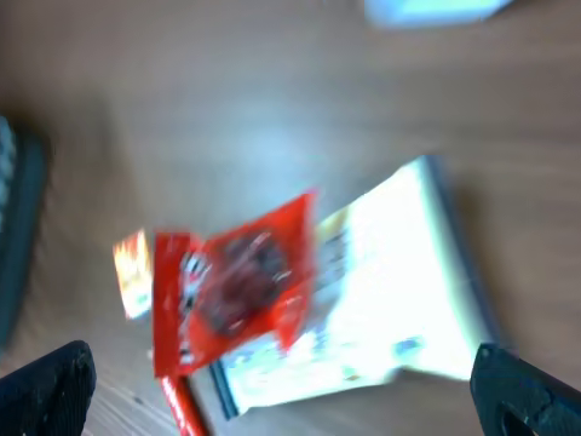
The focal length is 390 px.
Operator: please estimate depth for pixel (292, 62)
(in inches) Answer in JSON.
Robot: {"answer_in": 13}
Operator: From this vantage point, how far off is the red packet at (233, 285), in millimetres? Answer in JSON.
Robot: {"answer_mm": 261}
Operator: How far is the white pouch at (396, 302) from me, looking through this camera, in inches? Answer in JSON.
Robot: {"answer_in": 9}
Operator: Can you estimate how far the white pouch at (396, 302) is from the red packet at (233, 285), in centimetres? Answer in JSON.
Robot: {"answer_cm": 10}
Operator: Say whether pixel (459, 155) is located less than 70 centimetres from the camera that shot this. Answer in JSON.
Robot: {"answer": true}
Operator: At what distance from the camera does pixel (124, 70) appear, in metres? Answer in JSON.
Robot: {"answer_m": 0.45}
